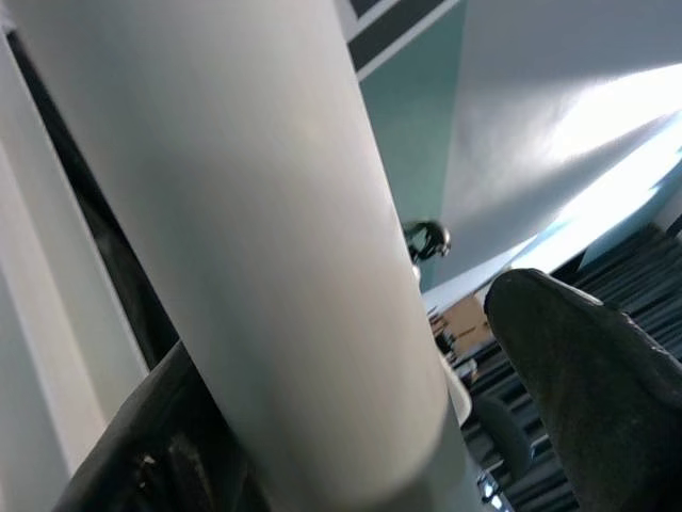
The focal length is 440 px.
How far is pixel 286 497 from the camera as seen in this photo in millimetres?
66

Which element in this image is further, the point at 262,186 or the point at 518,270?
the point at 518,270

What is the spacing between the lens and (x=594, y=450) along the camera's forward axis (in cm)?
6.5

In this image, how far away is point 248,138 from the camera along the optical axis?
54mm

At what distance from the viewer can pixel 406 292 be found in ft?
0.20

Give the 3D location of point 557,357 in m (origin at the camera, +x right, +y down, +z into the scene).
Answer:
(0.036, 0.018, 0.075)

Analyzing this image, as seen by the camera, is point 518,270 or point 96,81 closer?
point 96,81

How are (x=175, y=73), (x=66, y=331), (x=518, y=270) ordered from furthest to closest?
(x=66, y=331) → (x=518, y=270) → (x=175, y=73)

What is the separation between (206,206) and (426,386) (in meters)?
0.04

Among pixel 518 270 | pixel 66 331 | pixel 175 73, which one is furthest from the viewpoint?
pixel 66 331

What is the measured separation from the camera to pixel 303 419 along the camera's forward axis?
0.198ft

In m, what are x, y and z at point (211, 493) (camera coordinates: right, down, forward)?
(-0.019, 0.033, 0.060)

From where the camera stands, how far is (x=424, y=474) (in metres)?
0.07

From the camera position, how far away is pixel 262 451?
6.5 cm

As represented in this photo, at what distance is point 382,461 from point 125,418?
37mm

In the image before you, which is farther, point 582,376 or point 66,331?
point 66,331

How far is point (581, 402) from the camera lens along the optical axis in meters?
0.07

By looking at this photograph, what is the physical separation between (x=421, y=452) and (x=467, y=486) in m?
0.01

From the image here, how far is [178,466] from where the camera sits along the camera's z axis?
5.6 centimetres

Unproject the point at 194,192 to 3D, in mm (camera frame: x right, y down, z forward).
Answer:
(-19, -8, 55)

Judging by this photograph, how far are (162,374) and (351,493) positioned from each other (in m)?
0.03

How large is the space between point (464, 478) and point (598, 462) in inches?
0.81

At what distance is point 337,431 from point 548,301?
4.7 centimetres
